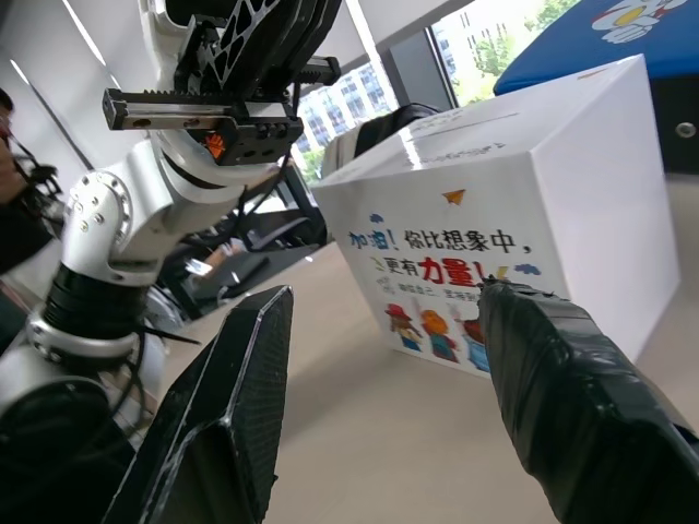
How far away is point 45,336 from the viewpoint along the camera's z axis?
0.269 m

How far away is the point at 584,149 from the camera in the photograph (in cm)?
19.1

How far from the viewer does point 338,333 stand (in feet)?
1.302

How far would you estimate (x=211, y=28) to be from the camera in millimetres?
185

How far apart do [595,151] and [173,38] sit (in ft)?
0.670

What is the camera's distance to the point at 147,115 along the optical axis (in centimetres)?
15.2

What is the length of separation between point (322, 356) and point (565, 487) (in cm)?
31.6

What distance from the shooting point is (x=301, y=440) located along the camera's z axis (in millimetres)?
294

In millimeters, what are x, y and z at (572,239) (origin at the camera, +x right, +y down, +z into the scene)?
(101, -10, 187)

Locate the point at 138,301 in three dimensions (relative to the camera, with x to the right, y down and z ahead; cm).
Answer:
(-13.8, 2.6, 28.9)

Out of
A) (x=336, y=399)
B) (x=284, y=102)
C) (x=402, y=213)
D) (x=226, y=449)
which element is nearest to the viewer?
(x=226, y=449)

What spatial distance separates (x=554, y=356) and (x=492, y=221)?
0.141 m

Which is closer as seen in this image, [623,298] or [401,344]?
[623,298]

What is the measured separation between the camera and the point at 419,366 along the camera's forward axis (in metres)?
0.309

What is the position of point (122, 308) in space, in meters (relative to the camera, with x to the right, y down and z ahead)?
(-0.145, 0.030, 0.282)

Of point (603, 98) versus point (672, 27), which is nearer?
point (603, 98)

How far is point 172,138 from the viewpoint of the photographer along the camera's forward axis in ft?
0.662

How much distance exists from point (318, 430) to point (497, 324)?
0.770 ft

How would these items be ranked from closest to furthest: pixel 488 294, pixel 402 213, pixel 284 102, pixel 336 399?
pixel 488 294 < pixel 284 102 < pixel 402 213 < pixel 336 399

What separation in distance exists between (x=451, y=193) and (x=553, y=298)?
13.4cm

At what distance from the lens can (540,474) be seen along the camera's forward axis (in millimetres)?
73

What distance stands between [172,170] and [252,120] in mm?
75

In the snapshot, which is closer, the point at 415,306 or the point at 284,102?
the point at 284,102
